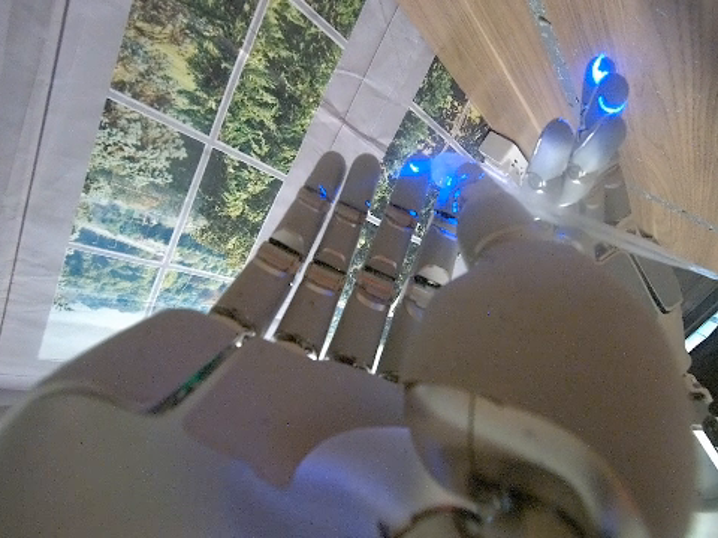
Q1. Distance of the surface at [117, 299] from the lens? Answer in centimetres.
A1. 53 cm, roughly.

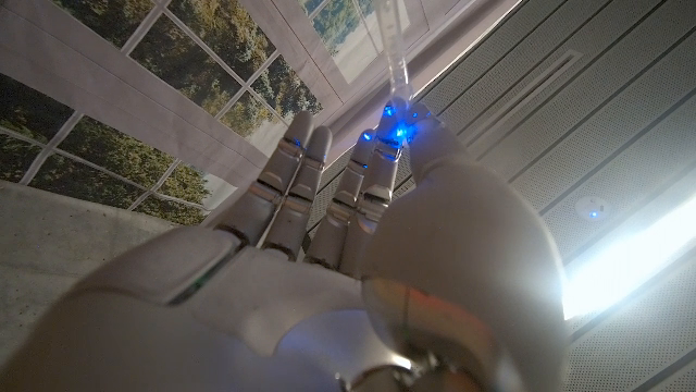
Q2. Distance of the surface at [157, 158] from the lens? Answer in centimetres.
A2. 64 cm, roughly.

